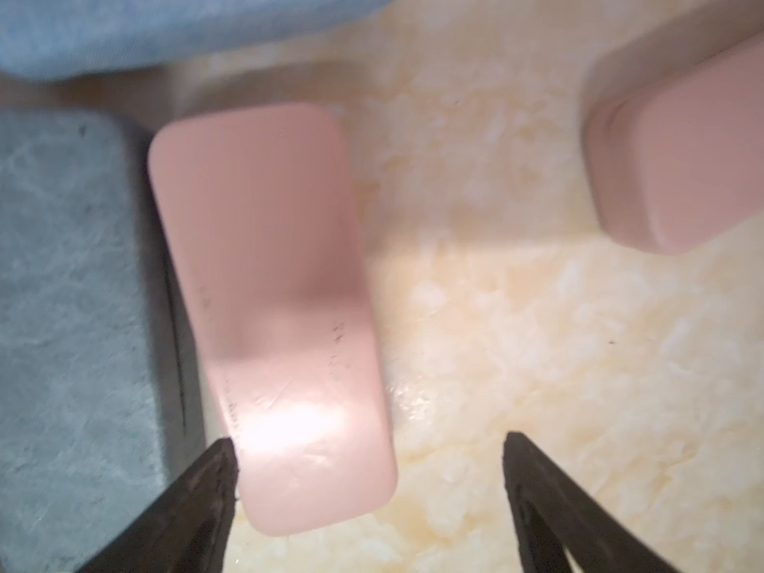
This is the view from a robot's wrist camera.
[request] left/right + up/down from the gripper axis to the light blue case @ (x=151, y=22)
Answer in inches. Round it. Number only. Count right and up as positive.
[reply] (-3, 4)
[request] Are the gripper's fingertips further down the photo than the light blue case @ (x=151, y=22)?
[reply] yes
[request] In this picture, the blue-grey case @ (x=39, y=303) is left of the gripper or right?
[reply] left
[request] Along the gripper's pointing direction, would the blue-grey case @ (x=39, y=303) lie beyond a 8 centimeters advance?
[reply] no
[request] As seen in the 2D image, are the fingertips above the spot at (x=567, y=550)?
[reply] yes
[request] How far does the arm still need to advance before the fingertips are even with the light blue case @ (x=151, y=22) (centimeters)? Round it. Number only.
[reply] 6
